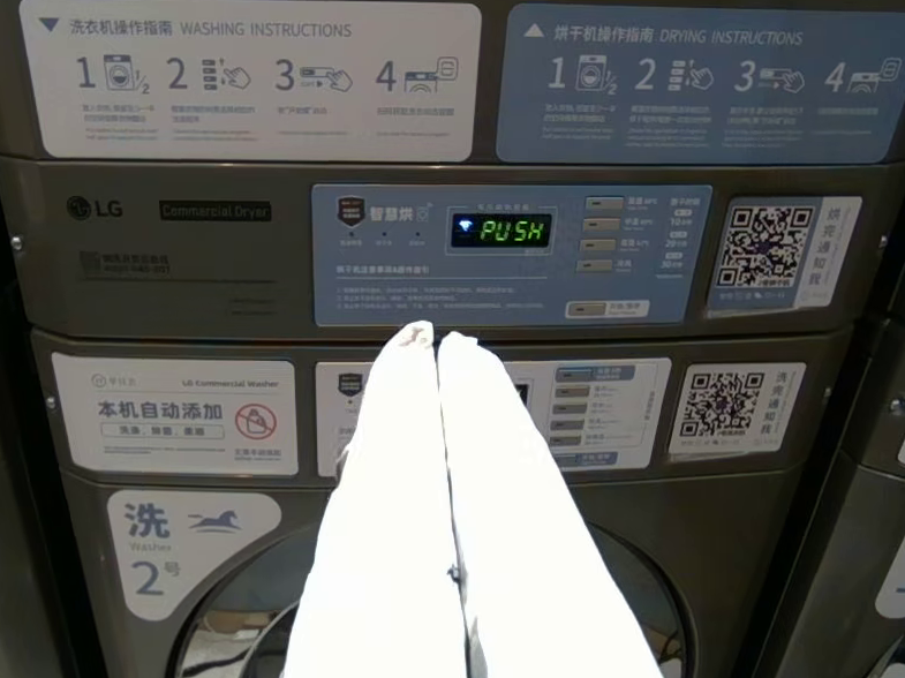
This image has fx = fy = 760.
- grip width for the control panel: 10.2 cm
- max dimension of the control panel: 27.8 cm
